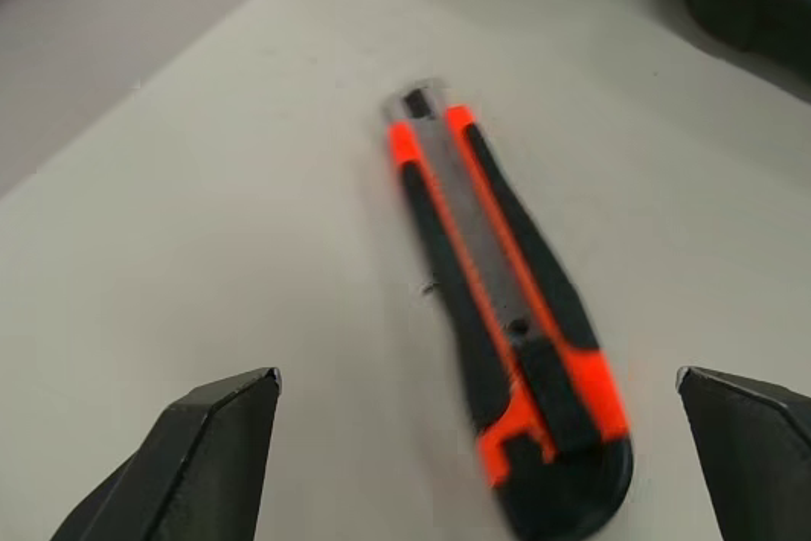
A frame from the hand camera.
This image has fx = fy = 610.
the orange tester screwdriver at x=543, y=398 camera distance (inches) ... 6.0
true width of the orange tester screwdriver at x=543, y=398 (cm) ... 3.4
